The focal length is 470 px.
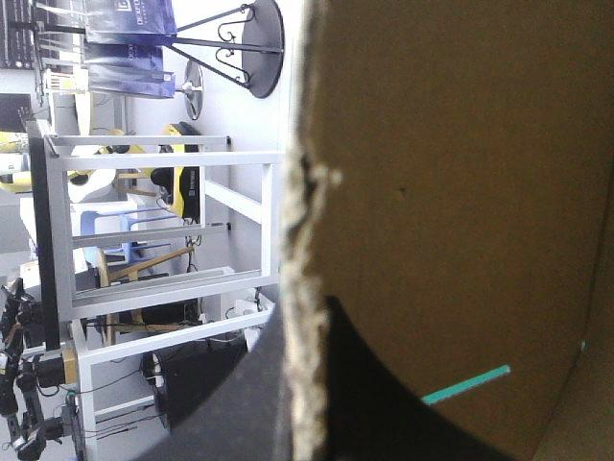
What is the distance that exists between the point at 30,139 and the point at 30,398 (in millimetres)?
982

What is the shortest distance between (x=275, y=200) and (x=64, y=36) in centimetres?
121.4

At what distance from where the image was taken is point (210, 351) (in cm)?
230.7

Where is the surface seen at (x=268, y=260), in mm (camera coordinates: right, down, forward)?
(-174, 266, 2313)

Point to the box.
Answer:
(461, 173)

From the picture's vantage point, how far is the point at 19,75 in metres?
4.548

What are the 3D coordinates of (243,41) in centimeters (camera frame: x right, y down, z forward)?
(-33.7, -91.6, 264.9)

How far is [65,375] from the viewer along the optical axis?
6.086 ft

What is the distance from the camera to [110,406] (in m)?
2.777

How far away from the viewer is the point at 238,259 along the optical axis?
306.6 centimetres

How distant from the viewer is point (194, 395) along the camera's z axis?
224.4 cm

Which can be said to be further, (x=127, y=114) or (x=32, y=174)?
(x=127, y=114)

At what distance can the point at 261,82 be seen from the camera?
99.73 inches

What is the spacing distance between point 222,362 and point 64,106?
8.632 ft

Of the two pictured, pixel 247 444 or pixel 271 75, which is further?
pixel 271 75

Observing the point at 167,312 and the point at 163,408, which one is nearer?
the point at 163,408

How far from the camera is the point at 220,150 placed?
10.296 feet

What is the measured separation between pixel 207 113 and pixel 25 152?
1.698 meters
